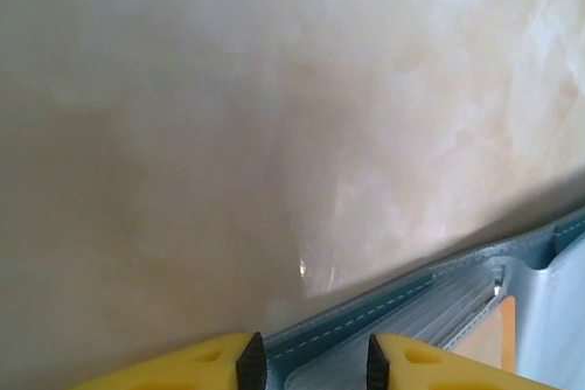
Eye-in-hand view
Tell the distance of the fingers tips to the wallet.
It's 8.7 centimeters.

